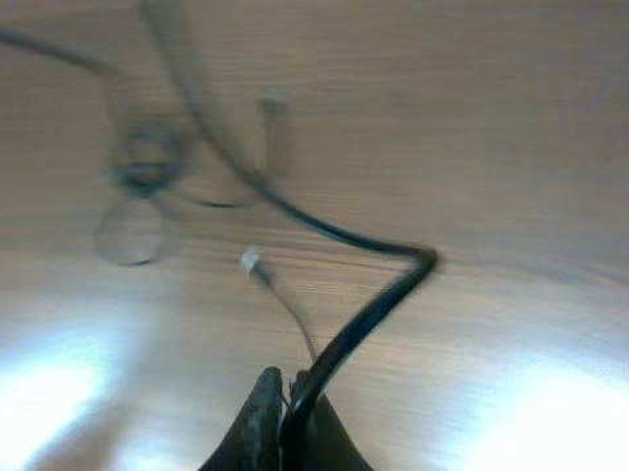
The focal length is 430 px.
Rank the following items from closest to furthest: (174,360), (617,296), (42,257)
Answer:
(617,296) → (174,360) → (42,257)

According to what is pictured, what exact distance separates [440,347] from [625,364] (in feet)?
0.489

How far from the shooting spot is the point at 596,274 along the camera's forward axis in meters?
0.372

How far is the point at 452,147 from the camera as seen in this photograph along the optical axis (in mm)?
391

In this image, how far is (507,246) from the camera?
1.263ft

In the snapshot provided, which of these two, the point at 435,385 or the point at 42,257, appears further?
the point at 42,257

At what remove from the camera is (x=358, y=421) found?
1.381 ft

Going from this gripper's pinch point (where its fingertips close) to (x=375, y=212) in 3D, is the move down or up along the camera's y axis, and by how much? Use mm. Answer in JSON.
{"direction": "up", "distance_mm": 56}

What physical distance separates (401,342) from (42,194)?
1.444 feet

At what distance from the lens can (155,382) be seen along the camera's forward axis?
1.531 ft

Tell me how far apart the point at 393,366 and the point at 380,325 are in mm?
42

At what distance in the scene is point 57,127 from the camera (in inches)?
18.85

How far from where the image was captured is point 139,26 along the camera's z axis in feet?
1.480

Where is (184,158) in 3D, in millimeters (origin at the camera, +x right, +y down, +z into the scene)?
(-139, -82, 447)

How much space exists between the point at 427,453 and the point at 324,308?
6.61 inches

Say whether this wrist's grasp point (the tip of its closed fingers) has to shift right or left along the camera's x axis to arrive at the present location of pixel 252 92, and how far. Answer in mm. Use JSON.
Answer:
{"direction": "left", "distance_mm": 58}

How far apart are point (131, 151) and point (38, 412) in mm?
345

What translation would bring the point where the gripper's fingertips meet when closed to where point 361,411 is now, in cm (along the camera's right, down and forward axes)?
(5.0, 13.8, 32.5)

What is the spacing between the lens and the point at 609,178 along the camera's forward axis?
367mm

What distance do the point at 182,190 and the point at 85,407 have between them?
287mm

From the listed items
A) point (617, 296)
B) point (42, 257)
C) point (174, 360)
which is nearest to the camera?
point (617, 296)

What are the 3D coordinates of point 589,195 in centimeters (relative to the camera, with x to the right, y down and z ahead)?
(23.2, -3.4, 37.0)

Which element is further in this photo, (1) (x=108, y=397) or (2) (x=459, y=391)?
(1) (x=108, y=397)

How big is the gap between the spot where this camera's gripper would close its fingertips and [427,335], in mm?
333

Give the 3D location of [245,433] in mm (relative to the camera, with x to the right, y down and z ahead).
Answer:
(-10, 30, 63)

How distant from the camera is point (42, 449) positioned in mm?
505

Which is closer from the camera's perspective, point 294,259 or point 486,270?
point 486,270
